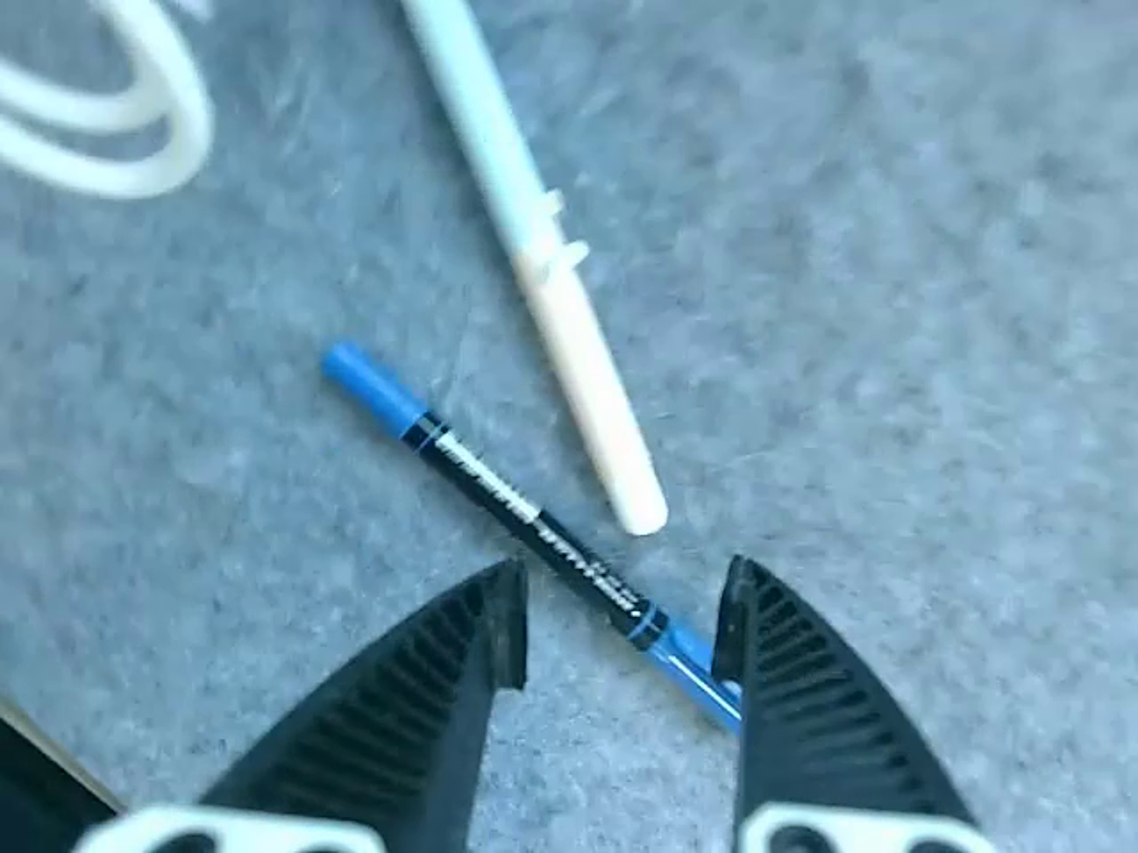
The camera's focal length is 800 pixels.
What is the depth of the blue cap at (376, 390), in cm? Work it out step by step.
Physical span ≈ 2.4 cm
Endpoints: (331, 349), (413, 423)
Span in the image = √((413 - 331)² + (423 - 349)²) = 110 px
Distance from the camera = focal length · physical span / span in the image = 800 · 2.4 / 110 = 17.5 cm
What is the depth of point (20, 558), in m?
0.183
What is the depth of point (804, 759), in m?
0.086
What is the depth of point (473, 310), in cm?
18.4
